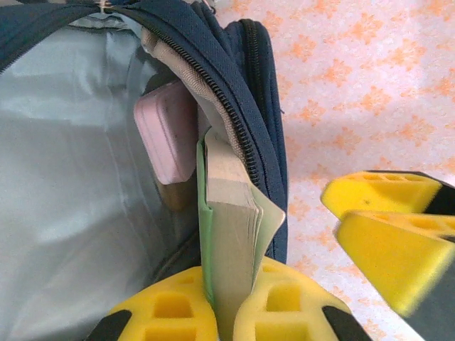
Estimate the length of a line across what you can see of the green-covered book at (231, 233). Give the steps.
Physical size: about 1.8 cm
Opposite edges: (200, 235), (276, 231)
Size in pixels = sqrt((276 - 200)^2 + (235 - 231)^2) = 76 px
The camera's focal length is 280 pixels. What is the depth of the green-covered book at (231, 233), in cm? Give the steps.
Depth = focal length * physical size / size in pixels = 280 * 1.8 / 76 = 6.6 cm
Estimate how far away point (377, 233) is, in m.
0.11
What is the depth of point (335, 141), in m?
0.59
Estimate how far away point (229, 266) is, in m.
0.07
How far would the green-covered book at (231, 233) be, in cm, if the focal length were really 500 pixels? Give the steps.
Depth = focal length * physical size / size in pixels = 500 * 1.8 / 76 = 11.8 cm
